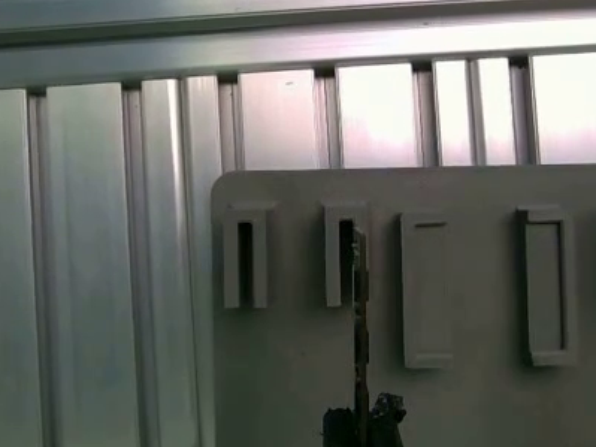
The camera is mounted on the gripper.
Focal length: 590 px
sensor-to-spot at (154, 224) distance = 240 millimeters
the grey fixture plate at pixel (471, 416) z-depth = 232 millimeters
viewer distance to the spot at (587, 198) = 227 millimeters
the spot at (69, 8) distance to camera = 237 millimeters
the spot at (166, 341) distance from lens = 242 millimeters
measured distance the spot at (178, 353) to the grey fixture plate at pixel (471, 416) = 118 millimeters
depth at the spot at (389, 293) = 230 millimeters
